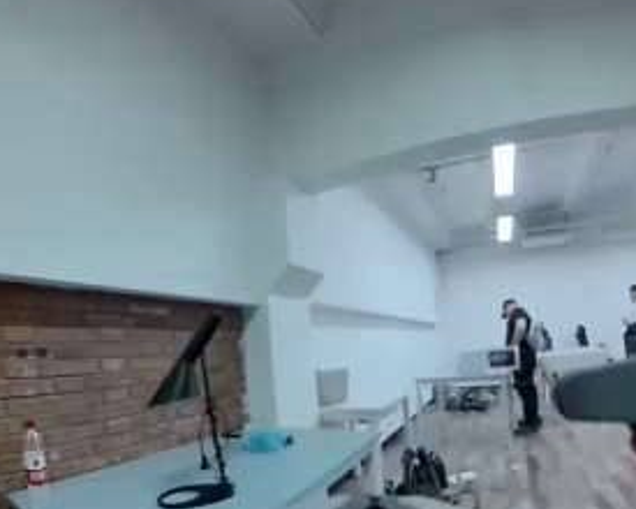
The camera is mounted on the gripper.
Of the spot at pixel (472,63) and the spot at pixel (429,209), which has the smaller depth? The spot at pixel (472,63)
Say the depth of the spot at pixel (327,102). 2.12m
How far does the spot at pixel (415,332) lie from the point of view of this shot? 5.20m
